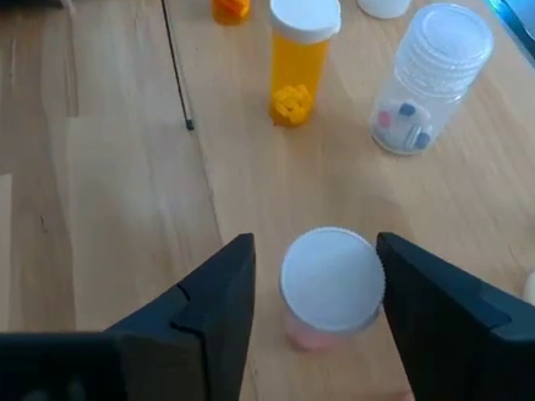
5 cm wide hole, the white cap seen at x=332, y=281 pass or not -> yes
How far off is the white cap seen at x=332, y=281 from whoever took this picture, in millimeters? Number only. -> 94
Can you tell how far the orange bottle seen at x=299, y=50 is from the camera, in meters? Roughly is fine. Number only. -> 0.15
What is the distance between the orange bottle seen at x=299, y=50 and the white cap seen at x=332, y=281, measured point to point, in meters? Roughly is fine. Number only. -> 0.09
